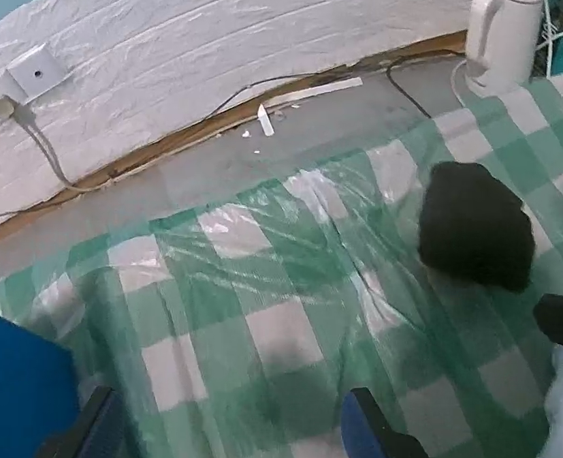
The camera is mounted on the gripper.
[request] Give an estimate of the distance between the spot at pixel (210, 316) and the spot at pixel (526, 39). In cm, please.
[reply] About 75.0 cm, straight-line.
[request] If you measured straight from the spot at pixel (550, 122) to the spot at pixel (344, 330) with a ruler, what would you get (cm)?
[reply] roughly 21.1 cm
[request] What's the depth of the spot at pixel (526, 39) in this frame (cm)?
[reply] About 61.3 cm.
